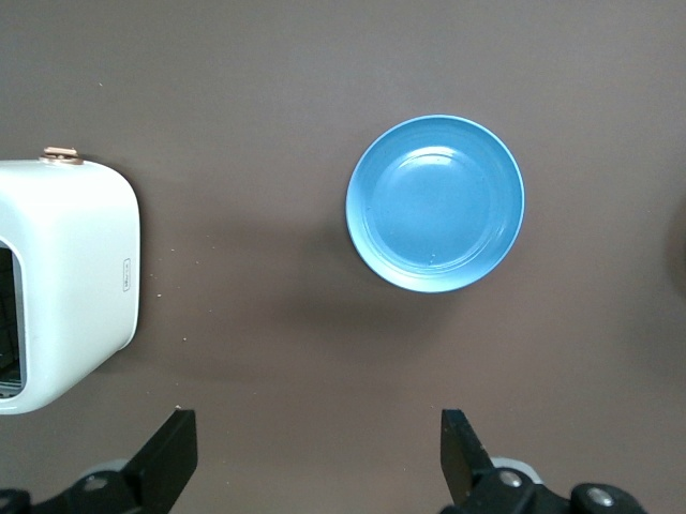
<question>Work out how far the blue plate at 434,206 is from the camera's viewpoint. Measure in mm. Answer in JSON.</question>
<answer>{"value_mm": 480}</answer>
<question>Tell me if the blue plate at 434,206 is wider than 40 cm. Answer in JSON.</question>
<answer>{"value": false}</answer>
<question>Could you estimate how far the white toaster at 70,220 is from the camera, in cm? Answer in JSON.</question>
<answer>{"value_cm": 36.3}</answer>
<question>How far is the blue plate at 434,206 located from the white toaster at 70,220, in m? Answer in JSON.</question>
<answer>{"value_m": 0.366}</answer>
